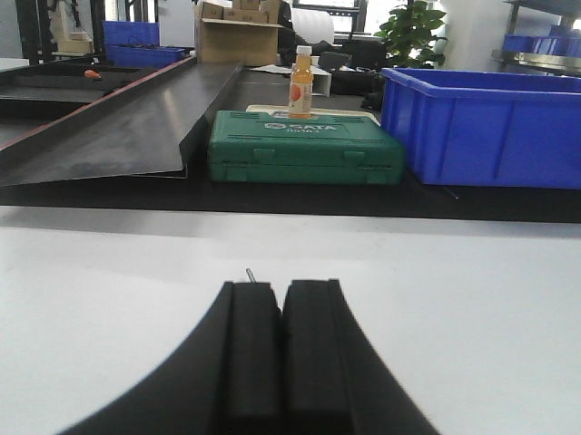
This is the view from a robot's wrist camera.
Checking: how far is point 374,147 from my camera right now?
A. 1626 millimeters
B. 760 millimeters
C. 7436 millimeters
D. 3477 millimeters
B
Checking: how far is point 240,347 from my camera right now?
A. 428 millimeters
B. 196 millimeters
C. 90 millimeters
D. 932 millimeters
C
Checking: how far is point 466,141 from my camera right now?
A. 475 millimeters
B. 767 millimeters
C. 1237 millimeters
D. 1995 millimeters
B
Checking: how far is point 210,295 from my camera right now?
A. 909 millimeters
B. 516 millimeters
B
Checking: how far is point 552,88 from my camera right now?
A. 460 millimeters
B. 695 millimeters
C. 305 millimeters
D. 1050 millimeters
D
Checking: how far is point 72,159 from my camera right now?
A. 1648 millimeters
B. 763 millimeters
B
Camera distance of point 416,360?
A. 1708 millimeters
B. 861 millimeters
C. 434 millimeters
C
